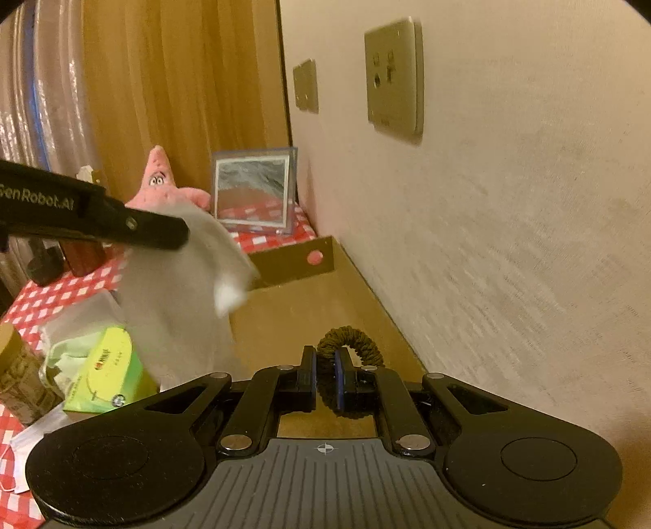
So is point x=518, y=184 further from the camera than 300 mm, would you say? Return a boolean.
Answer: false
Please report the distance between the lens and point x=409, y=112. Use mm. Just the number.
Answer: 182
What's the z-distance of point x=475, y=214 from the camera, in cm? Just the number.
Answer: 15.2
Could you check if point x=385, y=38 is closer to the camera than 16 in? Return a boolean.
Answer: true
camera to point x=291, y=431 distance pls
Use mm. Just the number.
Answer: 276
